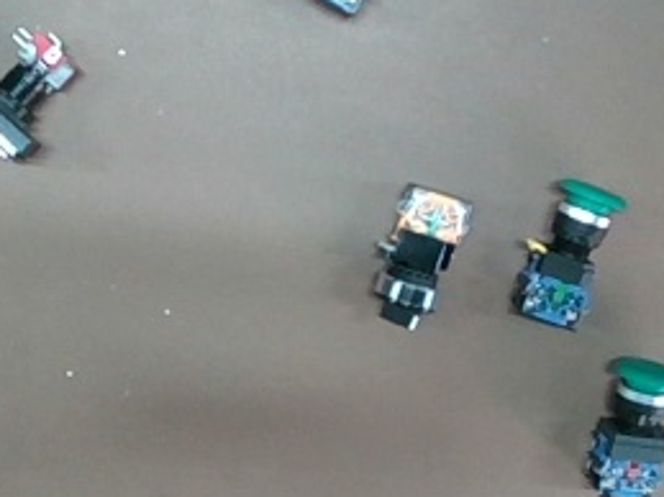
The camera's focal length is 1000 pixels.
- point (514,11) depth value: 54.3 cm
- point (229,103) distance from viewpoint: 54.2 cm
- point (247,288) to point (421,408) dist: 12.4 cm
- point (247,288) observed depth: 55.9 cm
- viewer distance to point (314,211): 55.5 cm
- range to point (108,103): 53.8 cm
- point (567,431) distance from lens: 58.5 cm
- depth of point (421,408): 57.7 cm
